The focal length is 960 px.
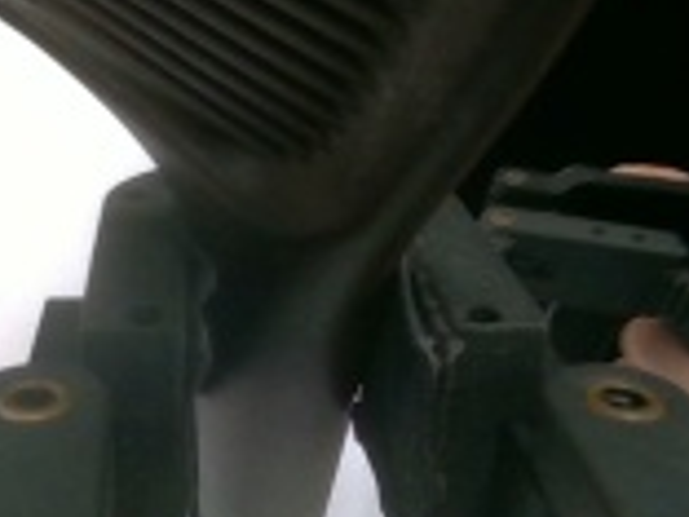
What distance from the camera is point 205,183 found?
8.6 centimetres

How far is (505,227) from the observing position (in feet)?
0.826

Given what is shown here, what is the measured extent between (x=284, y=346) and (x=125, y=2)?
0.036 meters

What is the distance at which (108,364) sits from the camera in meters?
0.078

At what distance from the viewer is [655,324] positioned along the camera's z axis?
0.249m

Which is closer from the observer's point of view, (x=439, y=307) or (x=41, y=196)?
(x=439, y=307)

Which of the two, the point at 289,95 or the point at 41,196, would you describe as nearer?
the point at 289,95

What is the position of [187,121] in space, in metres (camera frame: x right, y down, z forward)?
(-0.014, -0.012, 0.084)

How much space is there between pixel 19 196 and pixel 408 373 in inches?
13.09

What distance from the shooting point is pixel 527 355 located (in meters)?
0.082

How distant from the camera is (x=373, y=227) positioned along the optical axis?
3.18 inches

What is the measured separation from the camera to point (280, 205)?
0.082 m

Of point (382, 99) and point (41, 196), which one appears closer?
point (382, 99)

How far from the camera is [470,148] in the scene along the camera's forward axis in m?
0.074

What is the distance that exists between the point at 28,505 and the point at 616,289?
0.197 metres

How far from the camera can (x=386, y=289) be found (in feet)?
0.298

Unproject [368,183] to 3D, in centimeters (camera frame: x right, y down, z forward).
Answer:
(0.2, -0.6, 7.7)

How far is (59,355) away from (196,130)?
0.076ft

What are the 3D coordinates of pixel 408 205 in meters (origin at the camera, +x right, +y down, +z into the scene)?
(0.005, -0.004, 0.079)

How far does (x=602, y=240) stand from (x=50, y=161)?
269 millimetres

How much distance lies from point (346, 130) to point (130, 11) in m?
0.023
